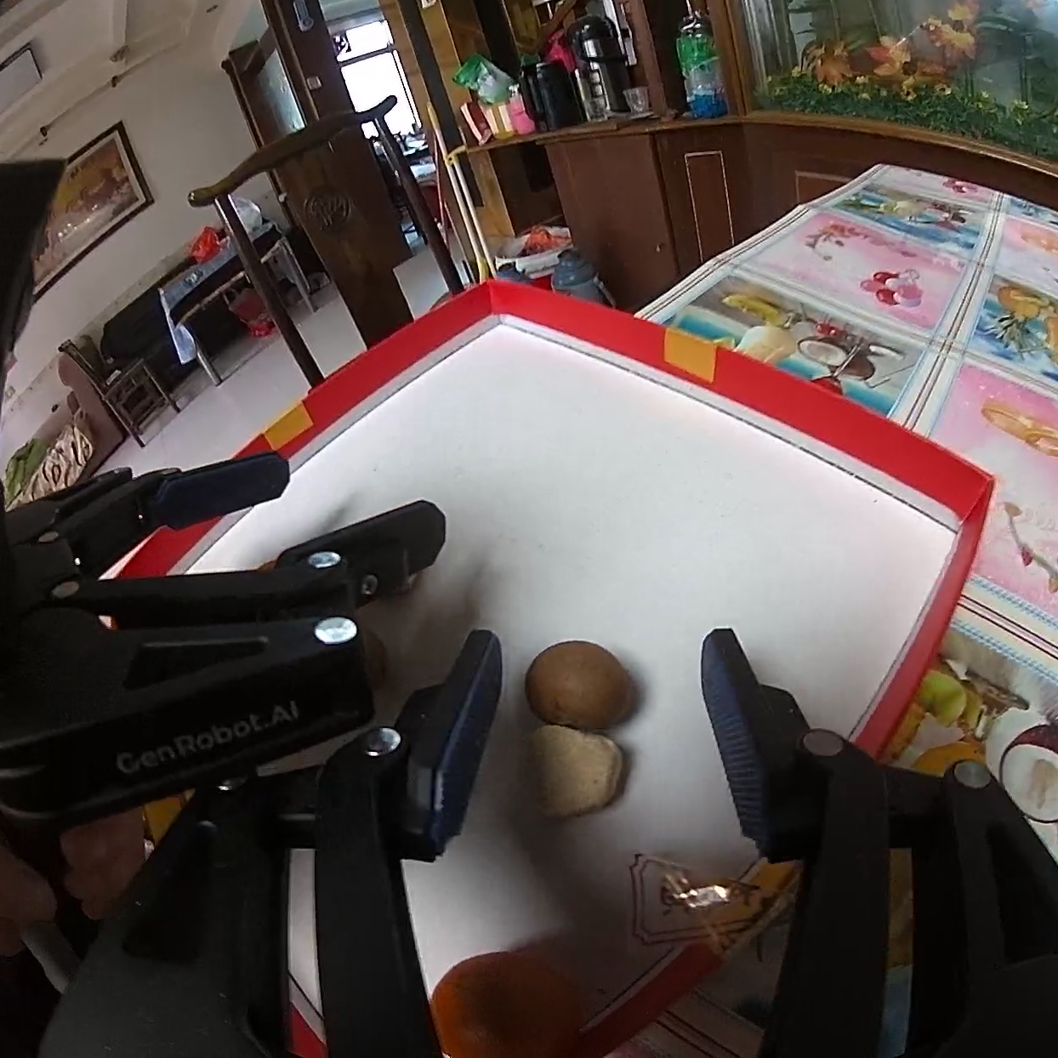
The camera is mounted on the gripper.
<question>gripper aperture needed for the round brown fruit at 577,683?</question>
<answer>approx. 1.0 inches</answer>
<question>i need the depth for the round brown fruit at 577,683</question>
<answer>approx. 4.7 inches</answer>
